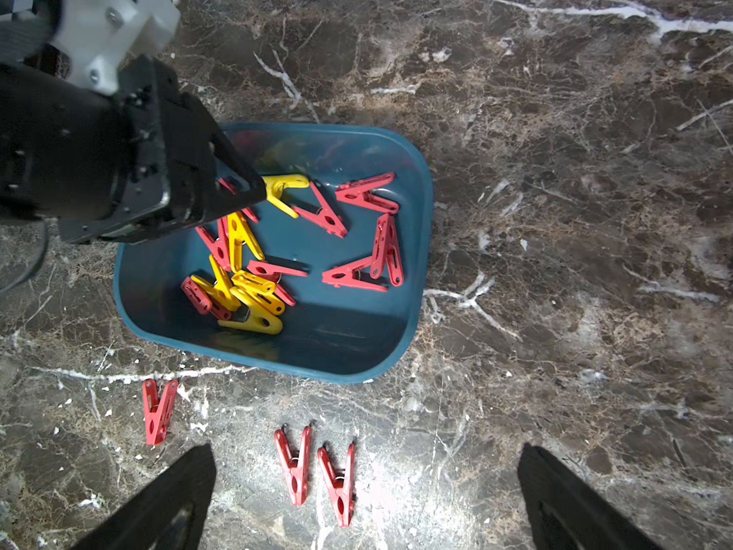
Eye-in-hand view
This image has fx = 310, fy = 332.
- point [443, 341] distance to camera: 25.3 centimeters.
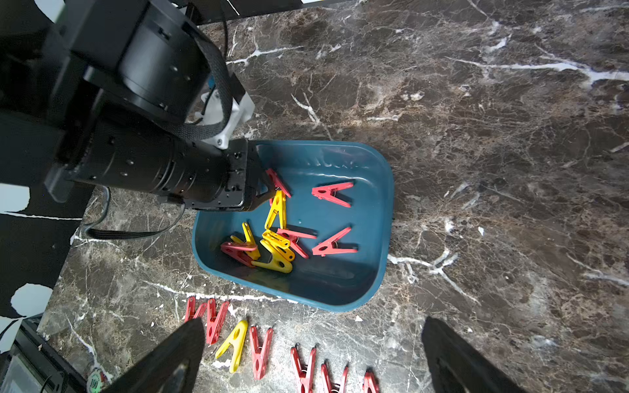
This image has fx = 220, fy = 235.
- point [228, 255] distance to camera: 31.9 centimeters.
